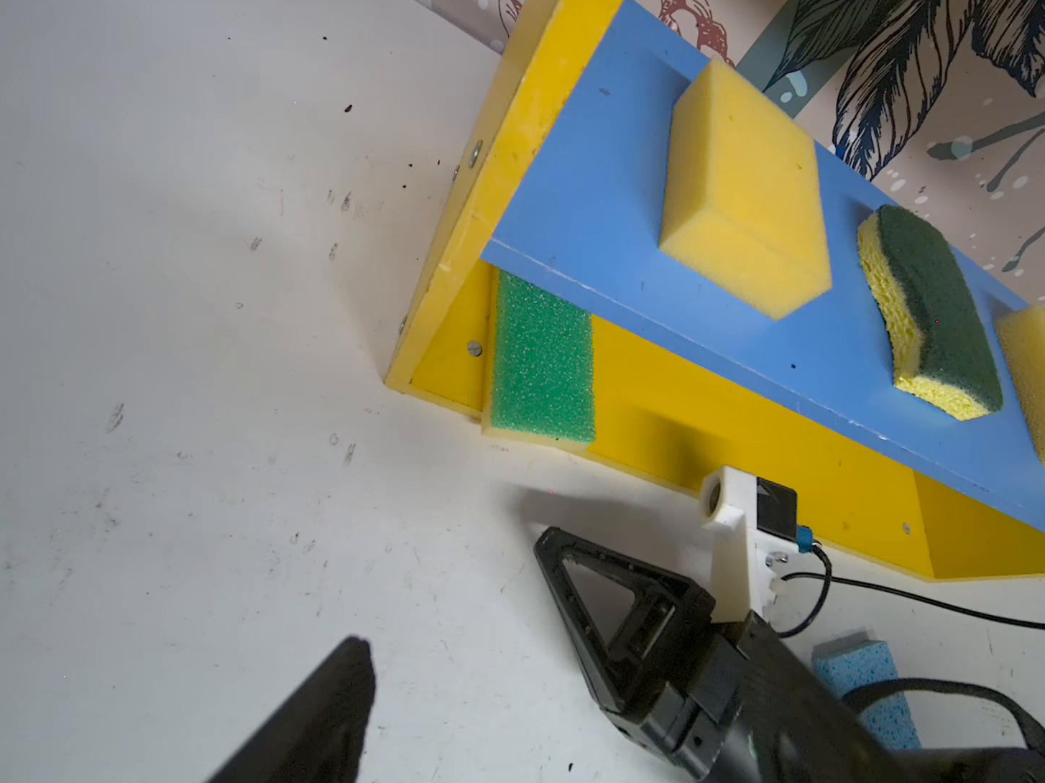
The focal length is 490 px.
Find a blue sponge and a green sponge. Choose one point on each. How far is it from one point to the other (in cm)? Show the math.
Blue sponge: at (858, 666), depth ≈ 35.6 cm
Green sponge: at (944, 360), depth ≈ 24.9 cm
Difference in the image plane ≈ 20.7 cm
Depth difference = 35.6 - 24.9 = 10.7 cm
Total distance = √(difference in the image plane² + depth difference²) = √(20.7² + 10.7²) = 23.3 cm
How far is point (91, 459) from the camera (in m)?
0.208
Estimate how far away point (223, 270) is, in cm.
26.0
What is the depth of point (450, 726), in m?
0.235
